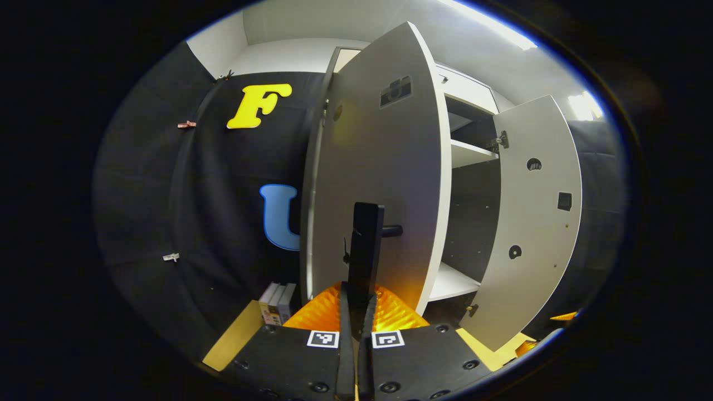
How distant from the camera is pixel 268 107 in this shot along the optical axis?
45.3 cm

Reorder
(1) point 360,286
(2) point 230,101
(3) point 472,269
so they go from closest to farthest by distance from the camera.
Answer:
(1) point 360,286, (3) point 472,269, (2) point 230,101

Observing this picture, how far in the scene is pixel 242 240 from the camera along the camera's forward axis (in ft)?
1.539

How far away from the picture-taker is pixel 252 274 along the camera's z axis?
474 mm

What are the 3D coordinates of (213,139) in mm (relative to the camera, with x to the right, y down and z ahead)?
(-487, -247, 432)

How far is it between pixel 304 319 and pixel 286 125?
0.554 meters

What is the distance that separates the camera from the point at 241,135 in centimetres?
45.7

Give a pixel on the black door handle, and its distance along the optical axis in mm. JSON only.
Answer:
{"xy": [366, 250], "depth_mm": 110}

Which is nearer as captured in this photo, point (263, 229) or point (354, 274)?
point (354, 274)

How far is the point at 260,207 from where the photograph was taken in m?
0.476

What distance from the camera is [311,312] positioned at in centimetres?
8.2

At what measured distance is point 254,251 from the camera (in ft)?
1.559

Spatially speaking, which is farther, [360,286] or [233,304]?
[233,304]

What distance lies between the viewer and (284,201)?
48.3 cm

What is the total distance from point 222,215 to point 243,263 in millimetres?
189

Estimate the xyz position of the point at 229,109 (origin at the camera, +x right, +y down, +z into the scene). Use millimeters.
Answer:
(-439, -369, 422)

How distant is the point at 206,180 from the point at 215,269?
353mm

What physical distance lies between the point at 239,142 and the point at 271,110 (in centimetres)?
15.6
